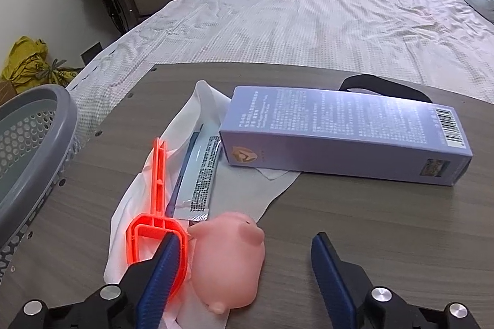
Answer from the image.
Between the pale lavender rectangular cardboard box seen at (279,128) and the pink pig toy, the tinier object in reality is the pink pig toy.
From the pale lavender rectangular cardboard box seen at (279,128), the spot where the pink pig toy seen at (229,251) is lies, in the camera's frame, 0.025 m left, 0.058 m down and 0.031 m back.
